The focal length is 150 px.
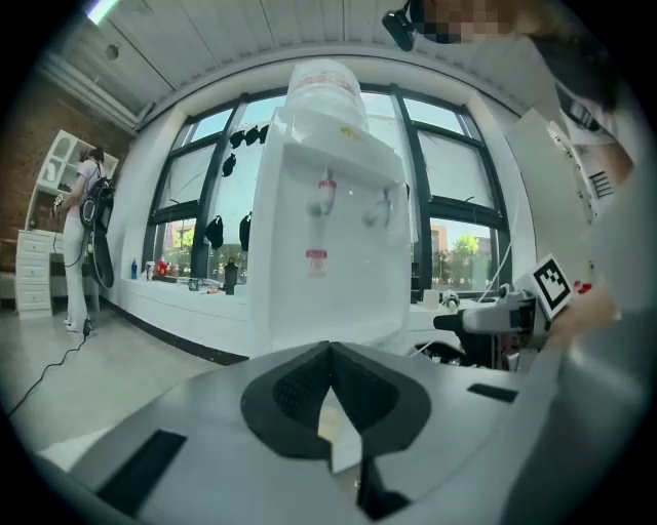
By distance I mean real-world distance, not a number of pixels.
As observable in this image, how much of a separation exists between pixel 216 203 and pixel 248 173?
377mm

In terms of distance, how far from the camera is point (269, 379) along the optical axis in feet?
0.200

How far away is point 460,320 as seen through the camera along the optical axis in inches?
7.98

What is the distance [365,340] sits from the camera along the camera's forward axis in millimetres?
229

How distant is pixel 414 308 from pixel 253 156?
1.620 metres

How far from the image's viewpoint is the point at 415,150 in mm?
931

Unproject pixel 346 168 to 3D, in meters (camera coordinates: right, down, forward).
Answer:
(0.038, -0.170, 0.250)

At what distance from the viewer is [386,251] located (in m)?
0.303

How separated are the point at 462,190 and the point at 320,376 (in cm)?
151.6

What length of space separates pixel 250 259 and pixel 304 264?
0.079m

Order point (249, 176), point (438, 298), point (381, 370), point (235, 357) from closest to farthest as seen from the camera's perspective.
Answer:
point (381, 370) → point (235, 357) → point (438, 298) → point (249, 176)

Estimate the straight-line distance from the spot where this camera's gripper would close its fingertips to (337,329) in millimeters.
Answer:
142

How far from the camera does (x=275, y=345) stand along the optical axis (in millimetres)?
188

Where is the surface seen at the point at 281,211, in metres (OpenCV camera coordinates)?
(-0.064, -0.076, 0.217)

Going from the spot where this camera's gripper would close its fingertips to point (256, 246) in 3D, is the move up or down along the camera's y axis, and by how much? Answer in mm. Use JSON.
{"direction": "up", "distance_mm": 75}

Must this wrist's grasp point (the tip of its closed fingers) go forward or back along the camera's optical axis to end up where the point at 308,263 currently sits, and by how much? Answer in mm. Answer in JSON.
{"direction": "forward", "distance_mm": 126}

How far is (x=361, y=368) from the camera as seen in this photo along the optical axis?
7.4 centimetres

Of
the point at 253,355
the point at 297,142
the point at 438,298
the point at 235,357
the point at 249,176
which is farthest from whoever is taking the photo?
the point at 249,176

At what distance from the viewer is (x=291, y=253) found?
223mm

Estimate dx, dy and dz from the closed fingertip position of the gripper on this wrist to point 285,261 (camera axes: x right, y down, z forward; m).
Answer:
(-0.064, -0.056, 0.107)

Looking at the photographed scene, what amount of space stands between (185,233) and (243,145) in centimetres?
99.4

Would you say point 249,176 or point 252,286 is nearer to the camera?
point 252,286

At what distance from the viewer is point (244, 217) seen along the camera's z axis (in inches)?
42.03

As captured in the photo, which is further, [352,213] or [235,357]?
[235,357]

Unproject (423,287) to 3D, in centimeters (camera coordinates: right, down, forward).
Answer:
(60.9, 15.0, 86.4)

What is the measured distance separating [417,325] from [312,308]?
2.117ft
